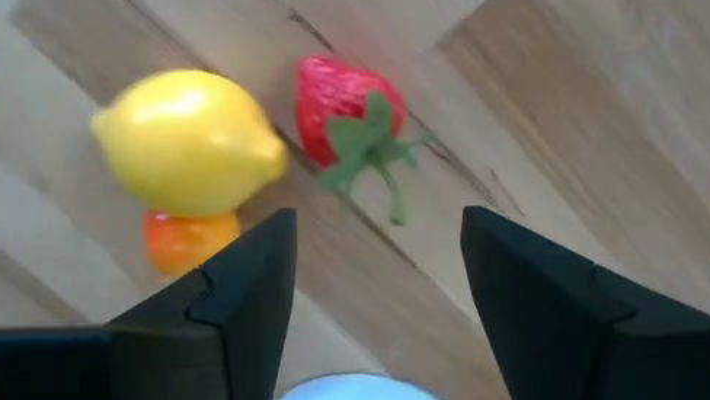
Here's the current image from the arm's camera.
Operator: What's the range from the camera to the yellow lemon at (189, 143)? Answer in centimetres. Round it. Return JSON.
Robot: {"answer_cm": 13}
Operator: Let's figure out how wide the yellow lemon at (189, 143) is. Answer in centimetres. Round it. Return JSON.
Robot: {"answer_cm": 5}
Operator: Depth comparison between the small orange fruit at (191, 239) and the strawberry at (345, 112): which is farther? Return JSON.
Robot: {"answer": "small orange fruit"}
